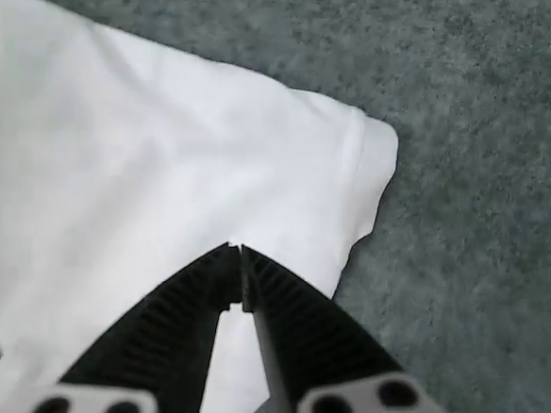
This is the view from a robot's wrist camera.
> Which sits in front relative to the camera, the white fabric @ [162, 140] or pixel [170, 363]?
pixel [170, 363]
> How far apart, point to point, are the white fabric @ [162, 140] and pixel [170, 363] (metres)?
0.138 m
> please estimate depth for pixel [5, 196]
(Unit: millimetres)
201 mm
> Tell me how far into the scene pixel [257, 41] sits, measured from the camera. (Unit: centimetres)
20.3 cm
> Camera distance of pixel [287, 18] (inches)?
8.0 in
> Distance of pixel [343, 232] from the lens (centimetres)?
21.9 cm
